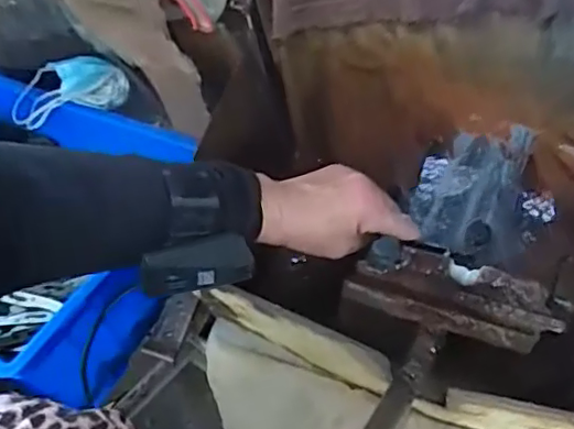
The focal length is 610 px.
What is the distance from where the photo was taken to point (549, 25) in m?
0.430

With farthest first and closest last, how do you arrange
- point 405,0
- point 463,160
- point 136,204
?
1. point 463,160
2. point 405,0
3. point 136,204

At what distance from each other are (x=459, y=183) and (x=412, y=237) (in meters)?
0.099

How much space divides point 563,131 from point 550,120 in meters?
0.015

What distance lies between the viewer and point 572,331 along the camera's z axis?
1.929 ft

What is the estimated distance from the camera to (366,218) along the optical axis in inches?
18.81

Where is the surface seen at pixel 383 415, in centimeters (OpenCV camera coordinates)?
(6.2, 12.9, 37.6)

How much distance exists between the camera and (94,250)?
38.7 centimetres

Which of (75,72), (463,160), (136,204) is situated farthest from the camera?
(75,72)

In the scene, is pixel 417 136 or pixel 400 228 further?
pixel 417 136

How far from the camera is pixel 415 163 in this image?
1.964 feet

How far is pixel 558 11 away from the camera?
42.2cm

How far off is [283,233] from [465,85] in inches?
7.59

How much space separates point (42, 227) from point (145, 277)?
0.069 metres

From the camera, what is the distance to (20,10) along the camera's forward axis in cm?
67.5

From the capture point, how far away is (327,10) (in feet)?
1.663

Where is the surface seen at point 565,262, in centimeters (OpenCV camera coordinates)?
(29.0, 4.9, 60.3)

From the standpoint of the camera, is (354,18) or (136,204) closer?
(136,204)

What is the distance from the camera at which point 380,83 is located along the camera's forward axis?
547mm

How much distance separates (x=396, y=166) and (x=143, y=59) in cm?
26.1

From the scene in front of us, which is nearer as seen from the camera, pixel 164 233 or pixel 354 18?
pixel 164 233

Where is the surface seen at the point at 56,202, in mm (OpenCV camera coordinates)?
(-130, -5, 371)

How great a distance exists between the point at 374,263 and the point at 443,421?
146mm
